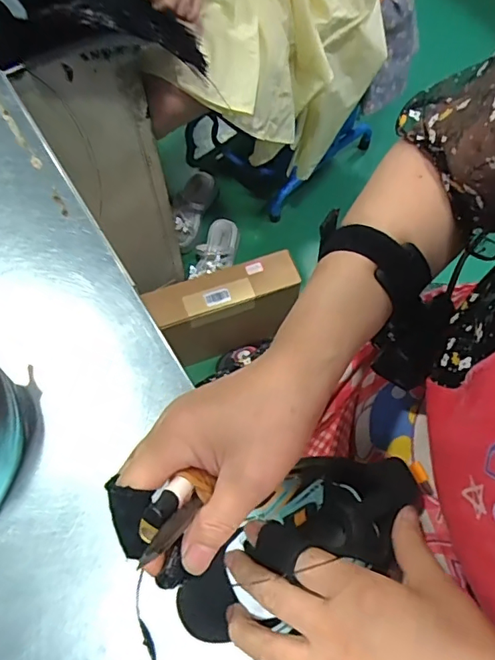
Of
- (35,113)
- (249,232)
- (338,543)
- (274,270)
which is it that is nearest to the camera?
(338,543)

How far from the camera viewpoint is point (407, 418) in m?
0.355

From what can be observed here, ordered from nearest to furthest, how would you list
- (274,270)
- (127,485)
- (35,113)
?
(127,485) < (35,113) < (274,270)

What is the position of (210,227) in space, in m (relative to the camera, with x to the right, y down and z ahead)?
(-0.095, -0.263, 1.278)

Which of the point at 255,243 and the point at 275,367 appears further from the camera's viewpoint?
the point at 255,243

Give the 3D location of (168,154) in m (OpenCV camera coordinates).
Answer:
(-0.204, -0.455, 1.293)

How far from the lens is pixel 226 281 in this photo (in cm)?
99.2

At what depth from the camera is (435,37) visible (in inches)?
53.69

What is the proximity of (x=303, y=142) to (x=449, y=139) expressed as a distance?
765mm

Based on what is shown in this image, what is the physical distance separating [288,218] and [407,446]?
108.1cm

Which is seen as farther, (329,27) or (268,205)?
(268,205)

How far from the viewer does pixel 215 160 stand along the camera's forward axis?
135.0 centimetres

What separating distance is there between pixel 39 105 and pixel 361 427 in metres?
0.551

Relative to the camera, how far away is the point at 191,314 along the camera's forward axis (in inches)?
37.95

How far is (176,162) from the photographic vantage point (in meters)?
1.315

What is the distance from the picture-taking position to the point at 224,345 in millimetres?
1129

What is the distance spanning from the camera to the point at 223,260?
121.7 centimetres

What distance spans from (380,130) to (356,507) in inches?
50.14

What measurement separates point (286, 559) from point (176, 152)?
3.887 feet

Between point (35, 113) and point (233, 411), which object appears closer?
point (233, 411)

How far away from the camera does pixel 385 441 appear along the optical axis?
0.357 m

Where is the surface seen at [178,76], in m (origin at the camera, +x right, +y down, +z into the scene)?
(-0.099, -0.367, 0.724)

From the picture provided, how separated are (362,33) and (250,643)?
0.911 metres
